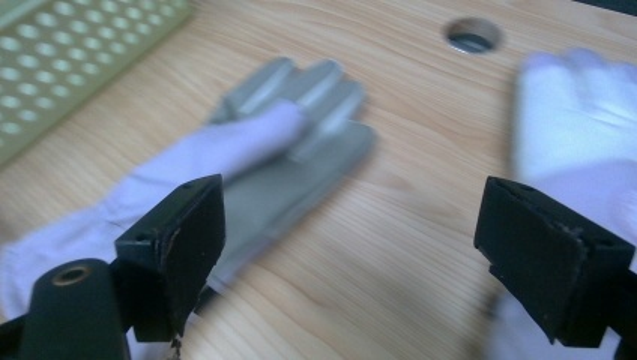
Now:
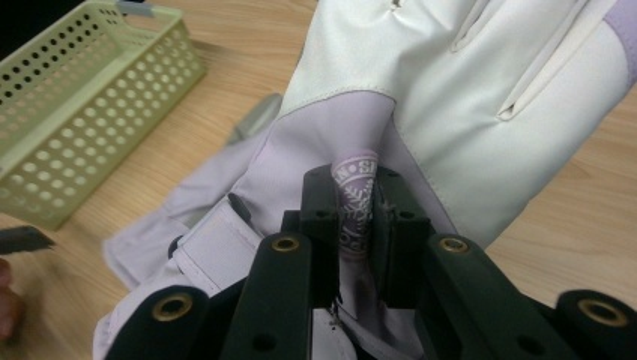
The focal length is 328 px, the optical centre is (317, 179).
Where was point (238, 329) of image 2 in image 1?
on the gripper
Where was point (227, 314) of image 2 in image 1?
on the gripper
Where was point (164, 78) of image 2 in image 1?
[133, 13]
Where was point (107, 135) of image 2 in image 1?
[38, 82]
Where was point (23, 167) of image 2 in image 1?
out of view
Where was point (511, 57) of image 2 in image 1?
out of view
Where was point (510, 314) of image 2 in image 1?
on the gripper
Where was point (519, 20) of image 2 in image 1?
out of view
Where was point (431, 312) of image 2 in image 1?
on the gripper
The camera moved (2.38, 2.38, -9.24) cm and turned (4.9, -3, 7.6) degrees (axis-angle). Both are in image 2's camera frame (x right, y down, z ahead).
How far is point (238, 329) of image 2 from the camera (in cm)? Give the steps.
Match in image 1: it moves with the camera, so can't triangulate
Estimated depth ≈ 5.0 cm
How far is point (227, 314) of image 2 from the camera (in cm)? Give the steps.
Match in image 1: it moves with the camera, so can't triangulate
Estimated depth ≈ 6.4 cm
